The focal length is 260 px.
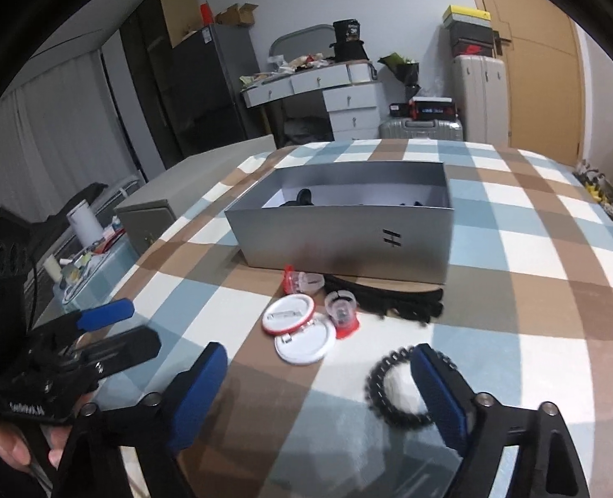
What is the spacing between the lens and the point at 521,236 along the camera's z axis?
0.609 feet

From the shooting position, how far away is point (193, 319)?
20.7 cm

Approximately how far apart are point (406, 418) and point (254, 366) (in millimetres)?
102

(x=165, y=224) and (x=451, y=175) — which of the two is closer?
(x=451, y=175)

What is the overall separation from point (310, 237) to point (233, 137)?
201.7 centimetres

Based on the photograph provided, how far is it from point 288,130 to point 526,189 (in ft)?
6.159

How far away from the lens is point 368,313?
0.169 meters

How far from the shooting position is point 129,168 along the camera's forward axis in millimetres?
2608

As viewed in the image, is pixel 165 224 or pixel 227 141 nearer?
pixel 165 224

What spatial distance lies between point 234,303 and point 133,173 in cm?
342.3

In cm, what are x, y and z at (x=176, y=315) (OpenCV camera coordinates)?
(-12.5, 6.1, 21.7)

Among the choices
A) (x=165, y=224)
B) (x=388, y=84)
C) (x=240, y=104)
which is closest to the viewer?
(x=165, y=224)

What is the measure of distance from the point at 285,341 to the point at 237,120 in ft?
6.565

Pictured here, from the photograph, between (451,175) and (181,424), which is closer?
(181,424)

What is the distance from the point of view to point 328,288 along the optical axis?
0.191m

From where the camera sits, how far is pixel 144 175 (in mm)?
2676

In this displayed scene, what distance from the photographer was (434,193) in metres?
0.221

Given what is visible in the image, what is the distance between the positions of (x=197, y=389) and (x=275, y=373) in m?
0.081

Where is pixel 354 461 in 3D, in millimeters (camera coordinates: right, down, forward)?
(23, 104, 92)

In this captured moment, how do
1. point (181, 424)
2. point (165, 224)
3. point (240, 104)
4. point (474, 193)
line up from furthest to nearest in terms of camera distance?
1. point (240, 104)
2. point (165, 224)
3. point (474, 193)
4. point (181, 424)

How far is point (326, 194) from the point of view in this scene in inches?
10.76

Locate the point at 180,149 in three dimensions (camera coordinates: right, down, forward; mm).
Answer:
(-1289, -1037, 2251)

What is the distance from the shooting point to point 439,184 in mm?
213
